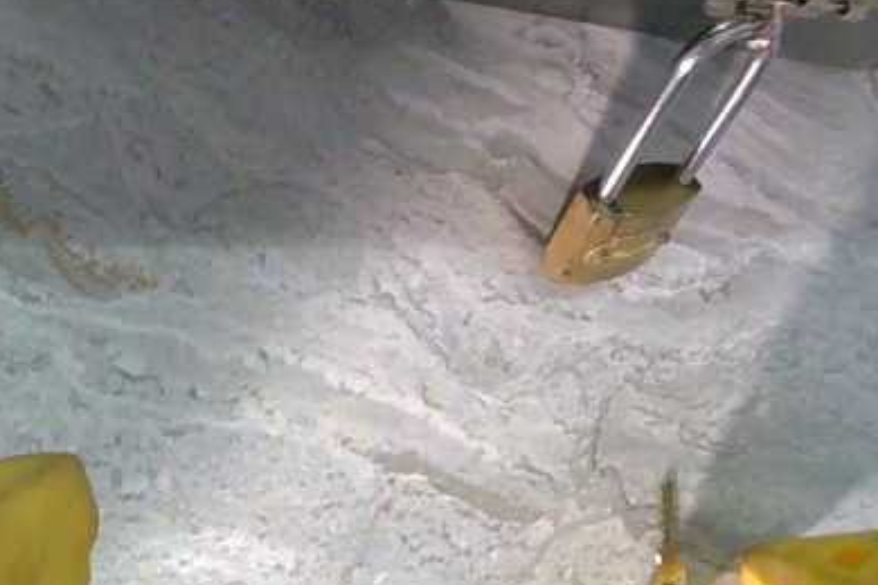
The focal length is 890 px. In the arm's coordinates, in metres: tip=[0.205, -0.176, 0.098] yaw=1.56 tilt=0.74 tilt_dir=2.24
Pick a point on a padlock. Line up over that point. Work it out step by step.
Padlock: at (622, 217)
Going straight down, the gripper lands at: (251, 354)
Offset right in the image ~ 0.067 m
Offset up in the image ~ 0.024 m
Image right, in the arm's axes = (cos(yaw), sin(yaw)) = (cos(1.56), sin(1.56)) = (0.011, 1.000)
Image up, in the arm's axes = (-sin(yaw), cos(yaw)) = (-1.000, 0.011)
Move = offset right * image right + offset up * image up = 0.067 * (0.011, 1.000) + 0.024 * (-1.000, 0.011) = (-0.023, 0.067) m
Goal = tip + move = (0.205, -0.176) + (-0.023, 0.067) = (0.182, -0.109) m
Distance to move = sqrt((-0.023)**2 + 0.067**2) = 0.071 m
Lined up already (within 0.02 m)? 0.071 >= 0.02, so no
